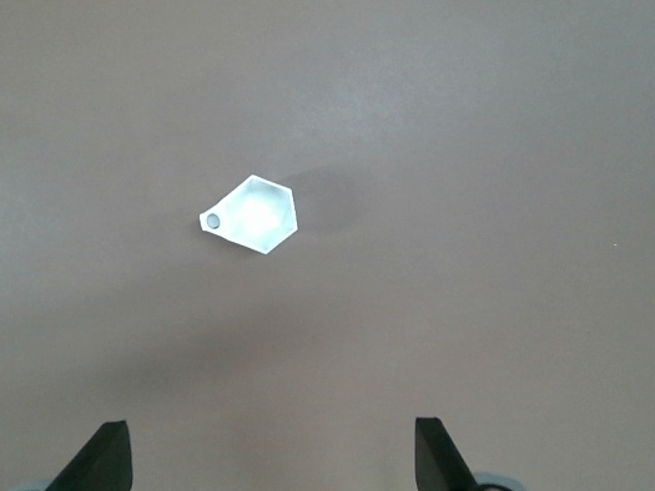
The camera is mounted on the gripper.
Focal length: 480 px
Q1. Length of the straight line joining the surface at x=251, y=410 and the surface at x=208, y=414?
A1. Around 6.0 centimetres.

Q2. I'd like the distance from the camera to the surface at x=407, y=208.
A2. 63.1 centimetres, roughly.

Q3. camera to the surface at x=562, y=177 distance pls
A3. Close to 63.2 centimetres.

